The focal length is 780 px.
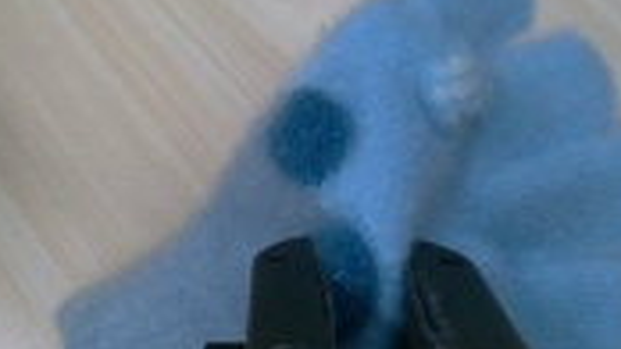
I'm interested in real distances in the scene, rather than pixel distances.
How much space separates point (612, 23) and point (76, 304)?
0.148 metres

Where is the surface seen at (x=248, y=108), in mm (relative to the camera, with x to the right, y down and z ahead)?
(-16, -16, 195)

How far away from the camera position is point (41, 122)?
0.646 feet

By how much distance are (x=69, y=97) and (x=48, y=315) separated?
0.056 m

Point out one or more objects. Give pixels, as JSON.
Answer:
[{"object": "blue glove", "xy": [469, 172]}]

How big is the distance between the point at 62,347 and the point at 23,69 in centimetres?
7.4

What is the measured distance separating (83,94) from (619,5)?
0.446 ft

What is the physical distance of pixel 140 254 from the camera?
186mm

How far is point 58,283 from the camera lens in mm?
184

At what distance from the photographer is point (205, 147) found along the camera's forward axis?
19.3cm

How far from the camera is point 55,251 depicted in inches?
7.35

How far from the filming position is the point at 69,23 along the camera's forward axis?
205mm

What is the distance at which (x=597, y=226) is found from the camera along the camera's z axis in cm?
17.1

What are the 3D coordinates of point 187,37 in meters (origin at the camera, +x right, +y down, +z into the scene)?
(-0.032, -0.035, 0.202)

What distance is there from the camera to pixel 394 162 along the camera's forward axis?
8.5 centimetres
